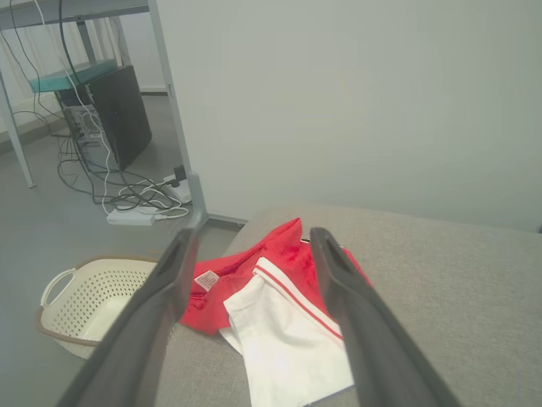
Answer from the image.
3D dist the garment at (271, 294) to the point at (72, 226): 1.193m.
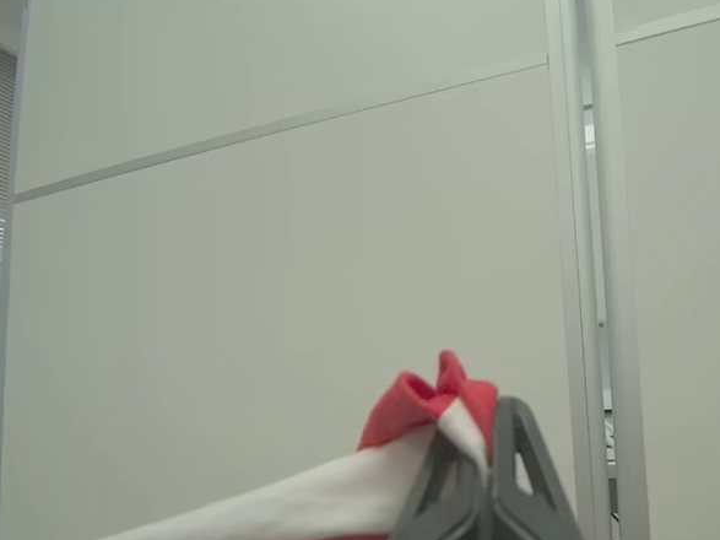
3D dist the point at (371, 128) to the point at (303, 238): 0.162m.
